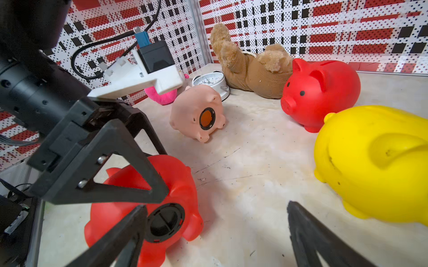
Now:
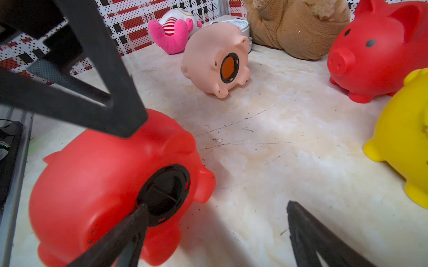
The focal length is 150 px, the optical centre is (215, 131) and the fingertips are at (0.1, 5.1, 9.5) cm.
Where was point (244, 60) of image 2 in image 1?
[219, 109]
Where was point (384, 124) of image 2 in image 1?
[316, 155]
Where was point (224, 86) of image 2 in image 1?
[205, 133]
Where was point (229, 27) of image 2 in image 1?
[203, 89]
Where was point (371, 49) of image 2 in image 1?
[303, 97]
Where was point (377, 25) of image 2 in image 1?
[304, 81]
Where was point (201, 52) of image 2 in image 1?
[183, 111]
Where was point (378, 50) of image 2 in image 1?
[308, 97]
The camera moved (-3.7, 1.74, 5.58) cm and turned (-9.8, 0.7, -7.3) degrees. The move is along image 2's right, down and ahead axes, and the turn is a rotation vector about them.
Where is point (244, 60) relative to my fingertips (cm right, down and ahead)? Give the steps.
Match in image 1: (219, 109)
Lens distortion: small, but non-square pixels can throw off triangulation
Depth by eye: about 25.6 cm
Right of the camera: about 5.1 cm
Down from the camera: about -11.3 cm
From the fingertips = (right, down, depth) - fingertips = (5.1, -11.3, 25.6) - (0.1, 5.1, 9.5) = (5.0, -16.4, 16.1) cm
Between the fingers? no
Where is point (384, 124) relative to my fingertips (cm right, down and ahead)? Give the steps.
Match in image 1: (316, 155)
Lens distortion: small
Without the rotation = (316, 155) rotated by (9.8, -0.7, 7.3) degrees = (309, 141)
Disparity in x = 309 - 384 = -75 px
Pixels from centre = 309 - 215 = 94 px
Depth = (focal length * move right - pixels from centre * move ahead) / disparity = (150 * (-3.7) - 94 * 5.58) / (-75) = (-555 - 524.52) / (-75) = -1079.52 / (-75) = 14.4 cm
Right of the camera = (x - centre x) * depth / focal length = (384 - 215) * 14.4 / 150 = 16.2 cm
Down from the camera = (y - centre y) * depth / focal length = (124 - 131) * 14.4 / 150 = -0.7 cm
From the fingertips = (right, down, depth) - fingertips = (16.2, -0.7, 14.4) - (0.1, 5.1, 9.5) = (16.1, -5.8, 4.9) cm
Between the fingers? no
